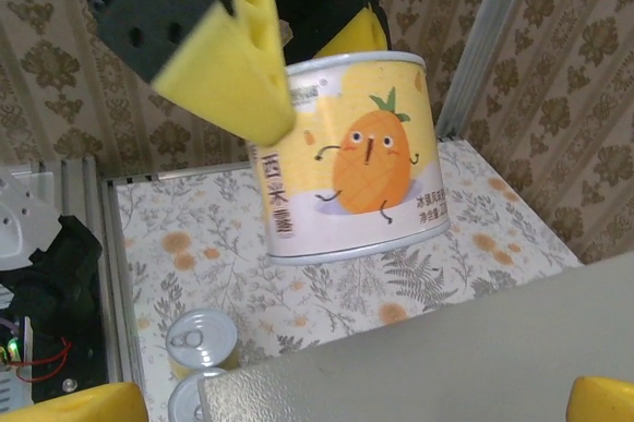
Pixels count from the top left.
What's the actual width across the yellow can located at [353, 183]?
6.5cm.

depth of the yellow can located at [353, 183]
13.6cm.

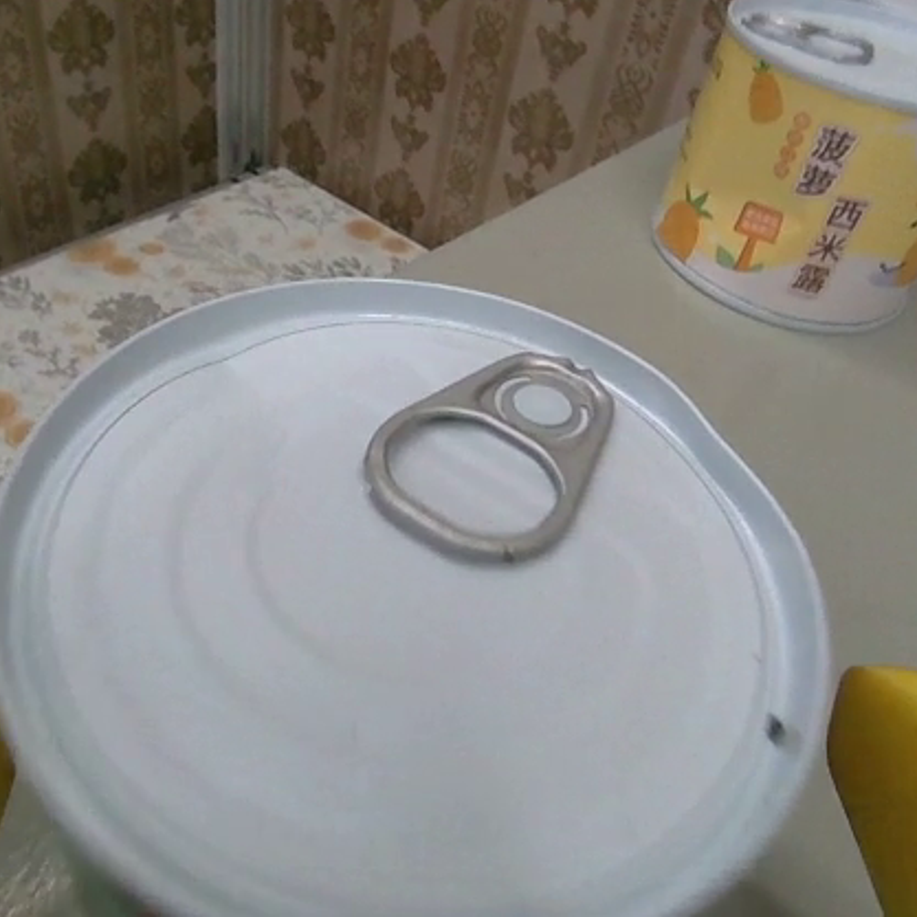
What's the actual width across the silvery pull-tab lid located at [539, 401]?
3.4cm.

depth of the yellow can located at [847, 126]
19.1cm.

